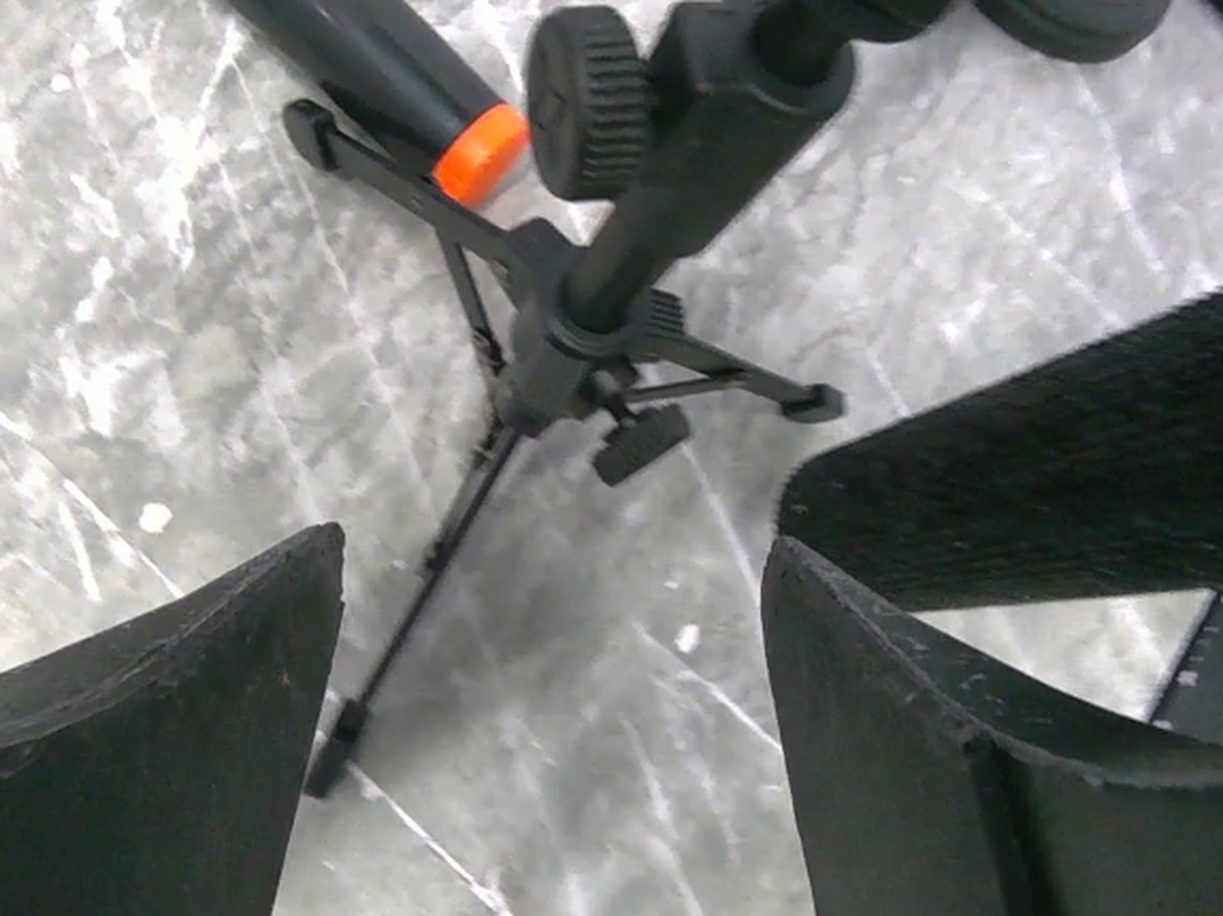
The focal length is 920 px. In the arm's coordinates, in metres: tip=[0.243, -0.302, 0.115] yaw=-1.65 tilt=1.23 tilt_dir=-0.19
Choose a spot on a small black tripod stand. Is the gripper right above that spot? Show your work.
Small black tripod stand: pixel (667, 131)
Where the gripper would land: (449, 628)
Gap right in the image ≈ -0.002 m
Gap up in the image ≈ 0.038 m
Image right, in the arm's axes = (cos(yaw), sin(yaw)) = (cos(-1.65), sin(-1.65)) = (-0.079, -0.997)
Image up, in the arm's axes = (-sin(yaw), cos(yaw)) = (0.997, -0.079)
Move = gap right · image right + gap up · image up = -0.002 · (-0.079, -0.997) + 0.038 · (0.997, -0.079) = (0.038, -0.001) m
New position = tip + move = (0.243, -0.302) + (0.038, -0.001) = (0.281, -0.303) m
Length of the move = √(0.038² + (-0.001)²) = 0.038 m
Lined up (within 0.02 m)? 0.038 ≥ 0.02, so no
